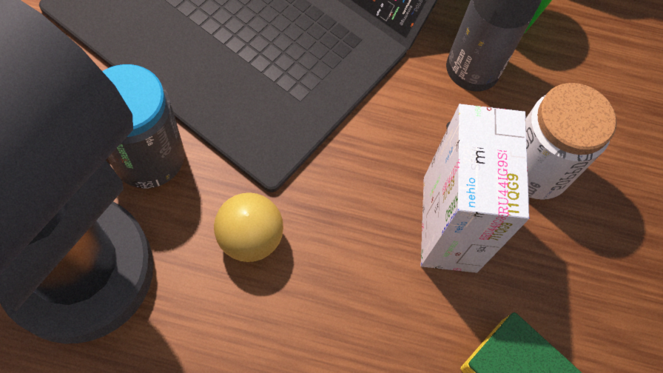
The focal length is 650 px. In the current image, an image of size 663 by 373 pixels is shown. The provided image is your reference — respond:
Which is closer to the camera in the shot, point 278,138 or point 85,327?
point 85,327

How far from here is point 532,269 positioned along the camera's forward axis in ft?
2.20

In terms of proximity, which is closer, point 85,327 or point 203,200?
point 85,327

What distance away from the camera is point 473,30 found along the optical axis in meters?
0.68

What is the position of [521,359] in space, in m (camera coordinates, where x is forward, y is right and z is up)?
(0.598, 0.174, -0.158)

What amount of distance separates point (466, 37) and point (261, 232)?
11.88 inches

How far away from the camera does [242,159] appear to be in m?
0.69

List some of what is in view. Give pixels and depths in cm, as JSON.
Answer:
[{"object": "jar", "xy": [151, 132], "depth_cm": 58.5}, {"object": "box", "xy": [475, 189], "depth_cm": 53.1}, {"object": "ball", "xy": [248, 227], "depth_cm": 60.0}]

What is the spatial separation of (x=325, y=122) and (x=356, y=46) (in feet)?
0.35

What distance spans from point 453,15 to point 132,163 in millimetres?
424

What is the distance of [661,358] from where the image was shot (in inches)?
25.32

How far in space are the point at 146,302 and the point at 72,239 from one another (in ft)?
0.58

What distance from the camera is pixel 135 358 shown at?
0.61 meters

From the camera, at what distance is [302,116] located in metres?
0.71

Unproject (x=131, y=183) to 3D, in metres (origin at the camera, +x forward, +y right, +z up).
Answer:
(0.666, -0.204, 0.003)

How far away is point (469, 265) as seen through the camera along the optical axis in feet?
2.12

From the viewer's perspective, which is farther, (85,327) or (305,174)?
(305,174)

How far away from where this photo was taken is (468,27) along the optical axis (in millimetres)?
680
